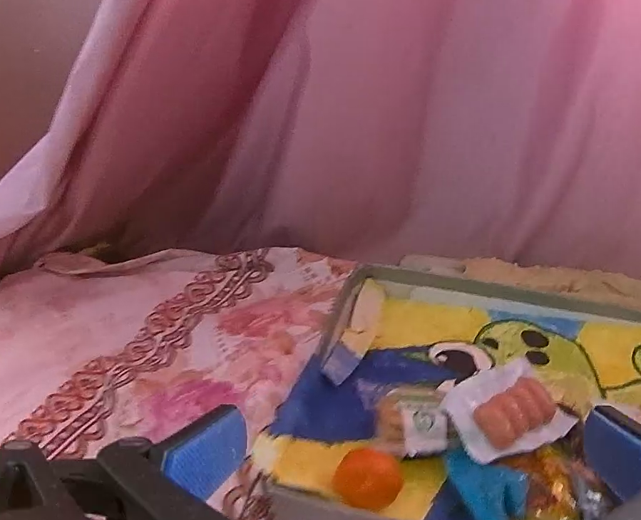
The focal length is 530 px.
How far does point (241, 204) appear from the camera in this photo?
0.638 meters

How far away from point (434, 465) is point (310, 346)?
0.467 ft

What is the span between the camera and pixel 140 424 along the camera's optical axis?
0.343m

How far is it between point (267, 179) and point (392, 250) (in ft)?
0.596

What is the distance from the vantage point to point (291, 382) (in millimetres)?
369

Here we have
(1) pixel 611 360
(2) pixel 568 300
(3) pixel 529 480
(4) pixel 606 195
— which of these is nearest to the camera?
(3) pixel 529 480

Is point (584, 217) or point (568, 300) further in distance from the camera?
point (584, 217)

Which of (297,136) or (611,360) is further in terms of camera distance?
(297,136)

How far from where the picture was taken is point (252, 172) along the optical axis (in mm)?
611

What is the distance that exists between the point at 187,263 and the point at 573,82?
0.468m

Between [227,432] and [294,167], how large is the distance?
18.83 inches

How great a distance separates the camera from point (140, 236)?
2.133ft

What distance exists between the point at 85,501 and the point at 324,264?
0.446 m

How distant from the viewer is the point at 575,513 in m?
0.254

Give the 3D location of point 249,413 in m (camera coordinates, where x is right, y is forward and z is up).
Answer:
(-0.049, 0.338, -0.100)

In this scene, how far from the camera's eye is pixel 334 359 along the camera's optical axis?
381 millimetres

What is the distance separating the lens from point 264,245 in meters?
0.636

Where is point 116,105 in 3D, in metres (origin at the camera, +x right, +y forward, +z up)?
(-0.203, 0.474, 0.149)

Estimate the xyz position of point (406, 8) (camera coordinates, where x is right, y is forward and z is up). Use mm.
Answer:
(80, 499, 261)

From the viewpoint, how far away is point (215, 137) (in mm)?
615

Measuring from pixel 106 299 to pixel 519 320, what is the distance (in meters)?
0.394

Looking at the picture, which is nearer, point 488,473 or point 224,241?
point 488,473

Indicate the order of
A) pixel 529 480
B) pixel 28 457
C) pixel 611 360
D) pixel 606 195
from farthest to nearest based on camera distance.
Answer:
1. pixel 606 195
2. pixel 611 360
3. pixel 529 480
4. pixel 28 457
